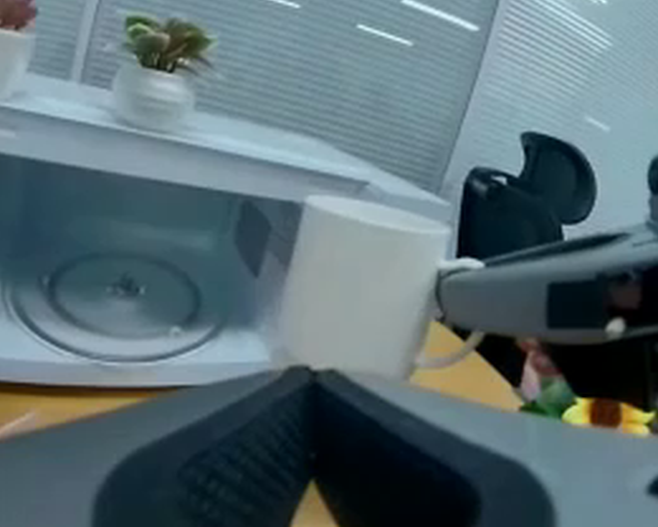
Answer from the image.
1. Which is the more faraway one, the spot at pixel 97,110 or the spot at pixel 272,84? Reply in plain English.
The spot at pixel 272,84, it's more distant.
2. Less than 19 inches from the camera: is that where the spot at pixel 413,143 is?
nope
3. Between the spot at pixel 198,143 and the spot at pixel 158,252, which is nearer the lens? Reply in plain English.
The spot at pixel 198,143 is the nearer one.
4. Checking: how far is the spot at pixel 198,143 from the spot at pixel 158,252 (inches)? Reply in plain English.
Straight line: 12.0 inches.
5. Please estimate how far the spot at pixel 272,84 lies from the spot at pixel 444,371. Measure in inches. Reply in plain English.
roughly 31.5 inches
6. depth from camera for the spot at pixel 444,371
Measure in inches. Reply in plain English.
Roughly 22.7 inches from the viewpoint.
